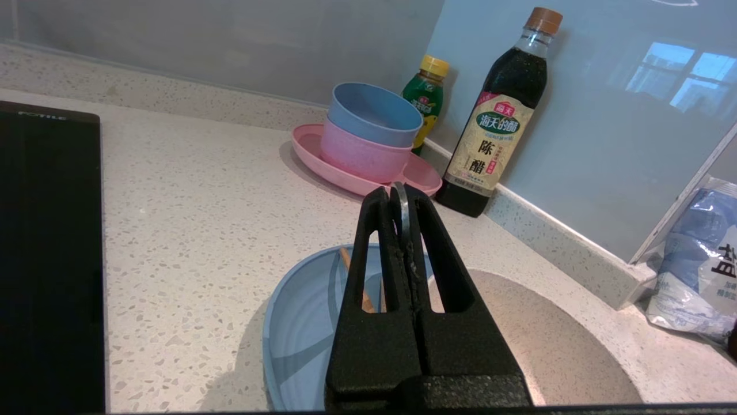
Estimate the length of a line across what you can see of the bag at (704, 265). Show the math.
Physical span: about 16.1 cm
Opposite edges: (687, 331), (726, 182)
Span in pixels = sqrt((726 - 687)^2 + (331 - 182)^2) = 154 px
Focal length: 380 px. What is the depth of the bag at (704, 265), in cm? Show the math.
Depth = focal length * physical span / span in pixels = 380 * 16.1 / 154 = 39.7 cm
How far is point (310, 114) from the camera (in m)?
0.57
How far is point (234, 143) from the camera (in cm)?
44.7
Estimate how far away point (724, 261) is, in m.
0.37
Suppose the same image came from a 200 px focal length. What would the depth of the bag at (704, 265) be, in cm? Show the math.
Depth = focal length * physical span / span in pixels = 200 * 16.1 / 154 = 20.9 cm
